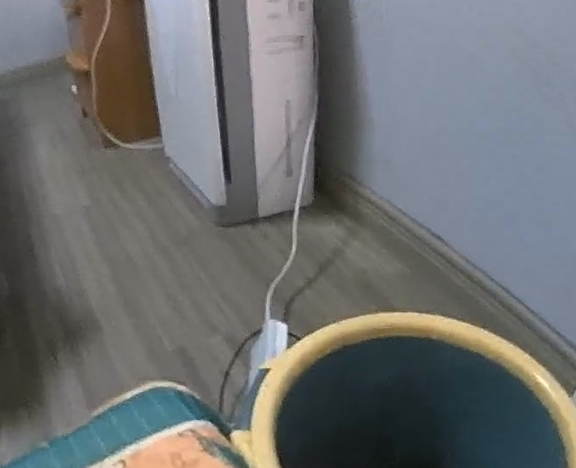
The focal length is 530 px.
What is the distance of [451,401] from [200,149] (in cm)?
79.5

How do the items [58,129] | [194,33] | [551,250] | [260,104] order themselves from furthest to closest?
[58,129] → [260,104] → [194,33] → [551,250]

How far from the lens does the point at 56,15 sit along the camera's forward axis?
2777 mm

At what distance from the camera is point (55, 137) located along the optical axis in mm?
1734

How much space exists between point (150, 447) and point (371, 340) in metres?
0.206

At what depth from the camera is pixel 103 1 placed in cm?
136.2

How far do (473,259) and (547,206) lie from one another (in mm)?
201

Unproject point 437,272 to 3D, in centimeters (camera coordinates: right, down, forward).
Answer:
(27.1, 6.3, 94.2)

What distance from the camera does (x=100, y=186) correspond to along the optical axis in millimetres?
1342

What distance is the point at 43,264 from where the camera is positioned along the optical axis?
1.032 m

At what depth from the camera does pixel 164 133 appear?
1322 millimetres

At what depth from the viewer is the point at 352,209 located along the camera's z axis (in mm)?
1151

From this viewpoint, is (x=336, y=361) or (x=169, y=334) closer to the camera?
(x=336, y=361)

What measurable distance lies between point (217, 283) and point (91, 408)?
0.337 metres

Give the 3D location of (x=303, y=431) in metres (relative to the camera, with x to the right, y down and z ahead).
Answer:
(0.013, 0.162, 0.416)

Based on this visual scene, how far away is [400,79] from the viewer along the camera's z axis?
0.917m

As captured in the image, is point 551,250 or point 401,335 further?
point 551,250

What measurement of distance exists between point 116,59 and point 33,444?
116.6cm

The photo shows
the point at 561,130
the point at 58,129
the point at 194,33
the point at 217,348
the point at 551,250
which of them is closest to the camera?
the point at 561,130

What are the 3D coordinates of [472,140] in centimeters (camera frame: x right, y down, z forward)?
(28.9, -16.0, 80.3)

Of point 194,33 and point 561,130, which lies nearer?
point 561,130

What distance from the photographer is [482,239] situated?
0.837 meters

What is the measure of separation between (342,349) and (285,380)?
70 mm
